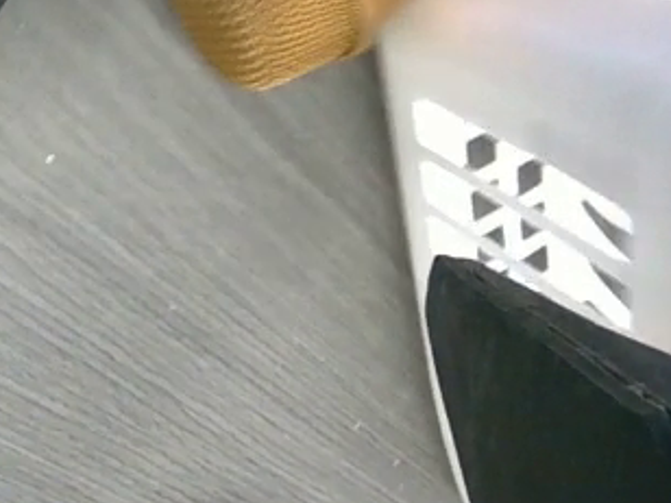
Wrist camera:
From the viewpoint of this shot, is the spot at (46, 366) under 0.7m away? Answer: Yep
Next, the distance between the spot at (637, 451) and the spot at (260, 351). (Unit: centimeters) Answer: Around 23.5cm
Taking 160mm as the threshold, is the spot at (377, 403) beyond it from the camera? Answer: Yep
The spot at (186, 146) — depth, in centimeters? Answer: Around 26.7cm
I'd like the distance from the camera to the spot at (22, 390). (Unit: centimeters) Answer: Around 27.0cm
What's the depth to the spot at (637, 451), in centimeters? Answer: Around 9.2cm
